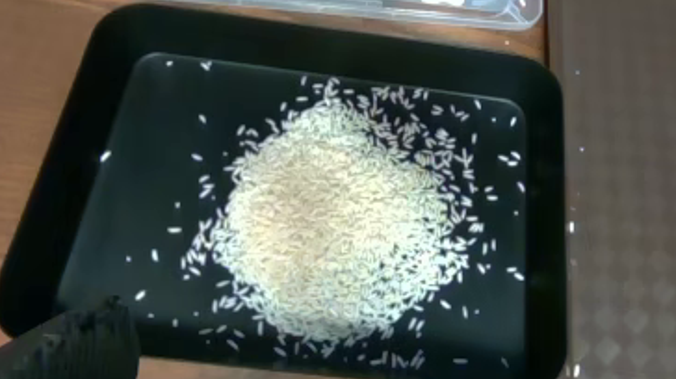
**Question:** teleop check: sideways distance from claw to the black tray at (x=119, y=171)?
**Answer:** Should be 16.5 cm to the left.

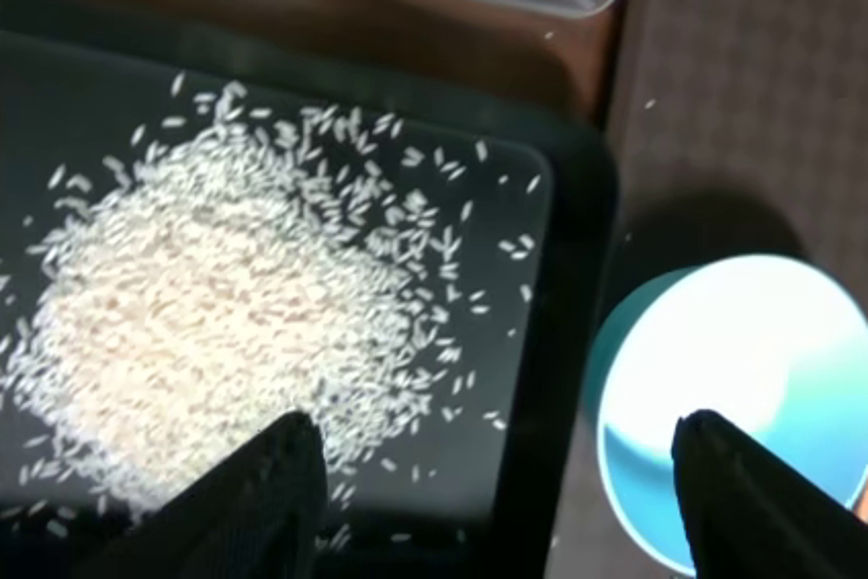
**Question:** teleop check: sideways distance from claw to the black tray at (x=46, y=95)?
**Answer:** Should be 14.8 cm to the left.

